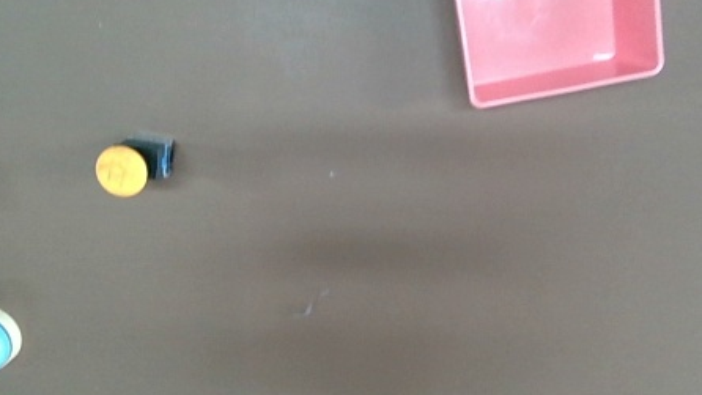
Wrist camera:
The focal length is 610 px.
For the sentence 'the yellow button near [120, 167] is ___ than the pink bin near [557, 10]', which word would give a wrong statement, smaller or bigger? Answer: bigger
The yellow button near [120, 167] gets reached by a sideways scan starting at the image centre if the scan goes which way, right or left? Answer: left
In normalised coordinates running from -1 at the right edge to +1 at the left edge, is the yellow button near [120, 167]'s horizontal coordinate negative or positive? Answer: positive
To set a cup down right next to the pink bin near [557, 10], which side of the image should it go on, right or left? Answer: right
